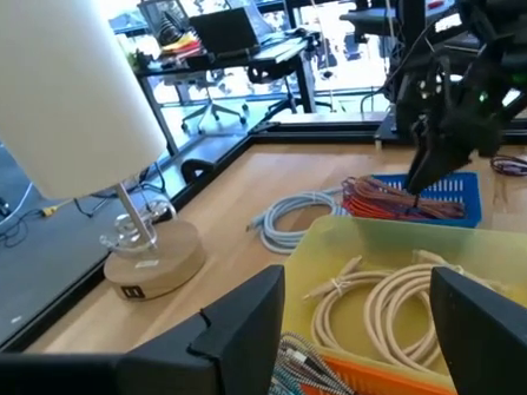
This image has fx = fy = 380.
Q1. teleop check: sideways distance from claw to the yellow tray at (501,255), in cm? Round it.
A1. 18 centimetres right

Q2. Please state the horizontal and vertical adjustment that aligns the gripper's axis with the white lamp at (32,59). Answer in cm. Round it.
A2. 28 centimetres left; 7 centimetres up

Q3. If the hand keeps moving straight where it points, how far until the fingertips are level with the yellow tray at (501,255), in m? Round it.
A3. 0.28 metres

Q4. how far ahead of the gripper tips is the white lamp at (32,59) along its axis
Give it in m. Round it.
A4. 0.28 metres

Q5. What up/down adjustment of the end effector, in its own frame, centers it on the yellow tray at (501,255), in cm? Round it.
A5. 12 centimetres down

